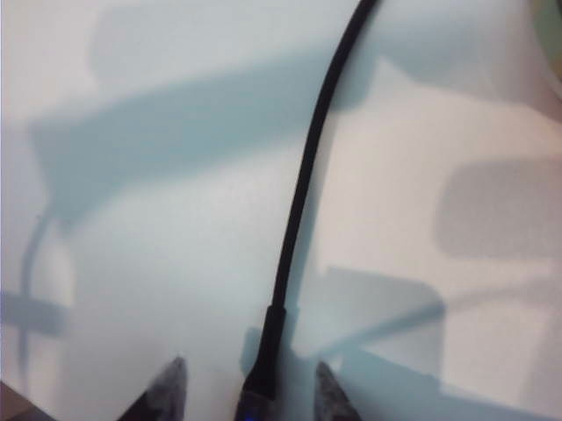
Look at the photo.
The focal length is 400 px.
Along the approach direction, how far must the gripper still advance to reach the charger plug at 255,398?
0.7 centimeters.
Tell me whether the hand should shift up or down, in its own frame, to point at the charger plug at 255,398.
Down.
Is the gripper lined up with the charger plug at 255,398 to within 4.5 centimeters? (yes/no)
Yes.
